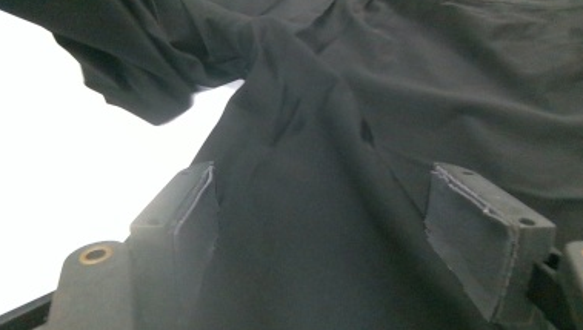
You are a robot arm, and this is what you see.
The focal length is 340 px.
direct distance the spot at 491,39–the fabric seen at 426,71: 4.7 cm.
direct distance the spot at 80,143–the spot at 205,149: 8.7 cm.
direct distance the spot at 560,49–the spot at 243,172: 20.4 cm.
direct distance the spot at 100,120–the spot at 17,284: 10.3 cm.
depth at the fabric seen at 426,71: 20.7 cm.
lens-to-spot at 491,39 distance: 20.9 cm.
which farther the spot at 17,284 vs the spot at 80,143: The spot at 80,143.
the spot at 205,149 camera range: 17.8 cm.
